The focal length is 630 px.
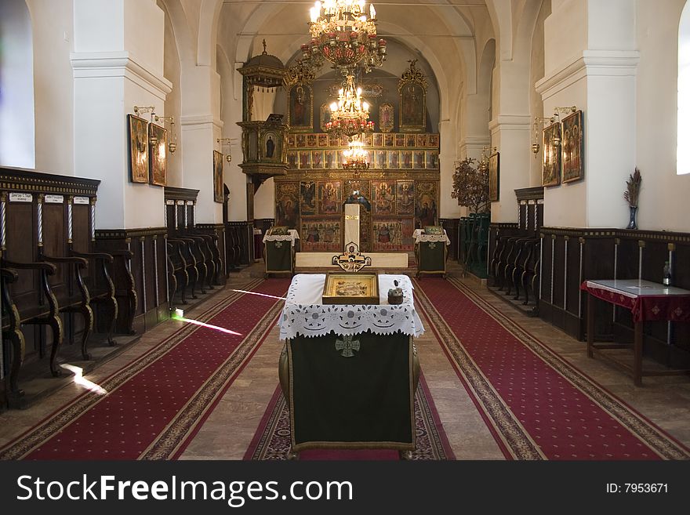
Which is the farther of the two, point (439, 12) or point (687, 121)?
point (439, 12)

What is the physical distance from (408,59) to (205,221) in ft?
45.4

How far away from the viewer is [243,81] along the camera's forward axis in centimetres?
1825

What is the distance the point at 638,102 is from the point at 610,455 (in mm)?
5061

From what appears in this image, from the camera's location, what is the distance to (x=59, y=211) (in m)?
6.97

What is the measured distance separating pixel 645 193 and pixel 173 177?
9.90m

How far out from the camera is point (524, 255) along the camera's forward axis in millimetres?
11055

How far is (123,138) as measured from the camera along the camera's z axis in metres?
7.98

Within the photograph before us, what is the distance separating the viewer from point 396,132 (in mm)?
24156

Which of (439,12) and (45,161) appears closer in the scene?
(45,161)

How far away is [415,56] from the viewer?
24.3m

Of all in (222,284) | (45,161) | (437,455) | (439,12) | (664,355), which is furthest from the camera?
(439,12)

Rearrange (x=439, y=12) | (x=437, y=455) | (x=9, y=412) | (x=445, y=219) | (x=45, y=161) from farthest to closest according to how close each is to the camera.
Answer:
(x=445, y=219), (x=439, y=12), (x=45, y=161), (x=9, y=412), (x=437, y=455)

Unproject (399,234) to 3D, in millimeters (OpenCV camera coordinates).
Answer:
(2088, -871, 24125)

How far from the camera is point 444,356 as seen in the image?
7.07m

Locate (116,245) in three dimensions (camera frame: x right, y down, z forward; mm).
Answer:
(-2887, -149, 7953)

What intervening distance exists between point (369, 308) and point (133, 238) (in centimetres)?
521

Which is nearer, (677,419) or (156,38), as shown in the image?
(677,419)

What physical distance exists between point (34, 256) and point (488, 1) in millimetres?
11118

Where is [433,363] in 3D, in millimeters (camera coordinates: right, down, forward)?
(956, 1137, 6766)

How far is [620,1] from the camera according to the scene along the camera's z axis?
24.9 feet

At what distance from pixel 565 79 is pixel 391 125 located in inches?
631

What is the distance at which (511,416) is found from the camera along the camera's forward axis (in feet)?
16.2
